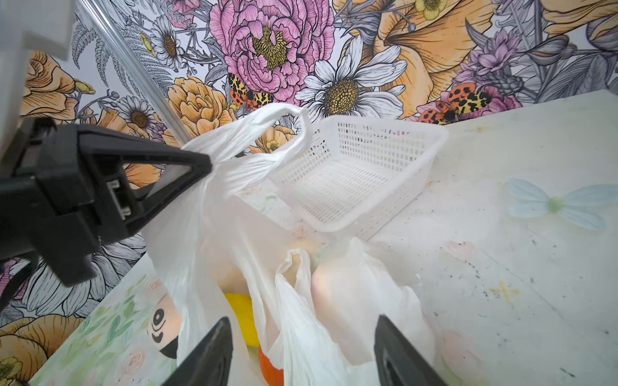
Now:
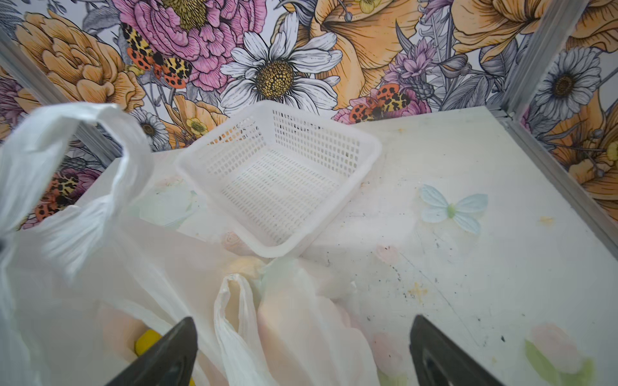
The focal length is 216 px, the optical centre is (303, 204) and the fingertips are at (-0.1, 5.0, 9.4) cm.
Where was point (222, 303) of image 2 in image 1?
[281, 265]
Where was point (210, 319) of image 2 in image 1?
[273, 274]
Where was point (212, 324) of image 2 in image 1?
[271, 279]
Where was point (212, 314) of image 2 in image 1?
[274, 271]
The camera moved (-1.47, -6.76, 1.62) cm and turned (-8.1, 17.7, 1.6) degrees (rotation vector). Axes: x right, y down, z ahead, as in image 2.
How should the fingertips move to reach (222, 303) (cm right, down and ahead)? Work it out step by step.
In image 1: (281, 265)
Lens distortion: small
With the camera's turn undone = (281, 265) rotated by (8.1, -17.7, -1.6) degrees = (212, 238)
Shift in y = 238 - 303 = -65 px
Pixels from centre = 238 - 204 = 34 px
Depth = (focal length * move down - pixels from centre * move ahead) / shift = (216 * (-6.76) - 34 * 1.62) / (-65) = (-1460.16 - 55.08) / (-65) = -1515.24 / (-65) = 23.3 cm
Right of the camera ~ -8.7 cm
Down from the camera ~ 10.0 cm
From the fingertips = (right, down, depth) - fingertips = (-8.7, 10.0, 23.3) - (-0.1, 5.0, 9.4) = (-8.6, 5.0, 13.9) cm
Would the fingertips close on that exact spot? no
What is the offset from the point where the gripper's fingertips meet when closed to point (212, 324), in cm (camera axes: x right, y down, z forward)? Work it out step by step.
In image 1: (271, 279)
Lens distortion: small
With the camera's turn undone = (271, 279) rotated by (8.1, -17.7, -1.6) degrees = (202, 253)
Shift in y = 253 - 324 = -71 px
Pixels from centre = 253 - 204 = 49 px
Depth = (focal length * move down - pixels from centre * move ahead) / shift = (216 * (-6.76) - 49 * 1.62) / (-71) = (-1460.16 - 79.38) / (-71) = -1539.54 / (-71) = 21.7 cm
Right of the camera ~ -9.1 cm
Down from the camera ~ 11.3 cm
From the fingertips = (right, down, depth) - fingertips = (-9.1, 11.3, 21.7) - (-0.1, 5.0, 9.4) = (-9.0, 6.3, 12.3) cm
Would the fingertips close on that exact spot? no
